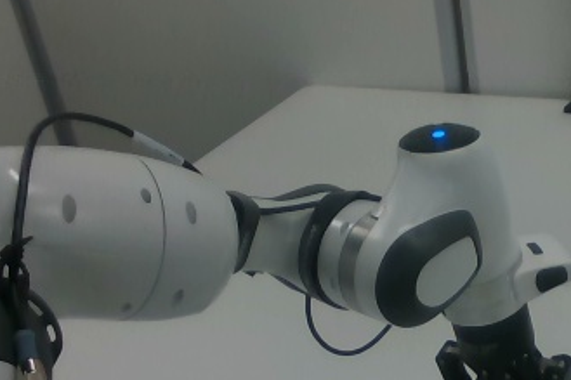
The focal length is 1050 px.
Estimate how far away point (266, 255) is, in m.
0.88
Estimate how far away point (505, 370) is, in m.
1.02
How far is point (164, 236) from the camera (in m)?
0.66
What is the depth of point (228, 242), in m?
0.70
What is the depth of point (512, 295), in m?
0.95
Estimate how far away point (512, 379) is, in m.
1.02
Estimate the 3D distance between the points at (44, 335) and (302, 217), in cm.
33.5
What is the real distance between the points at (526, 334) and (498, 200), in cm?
15.1
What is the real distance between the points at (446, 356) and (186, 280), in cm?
42.2
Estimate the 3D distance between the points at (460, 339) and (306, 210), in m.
0.20
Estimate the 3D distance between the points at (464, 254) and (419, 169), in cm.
7.8
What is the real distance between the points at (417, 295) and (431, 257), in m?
0.03
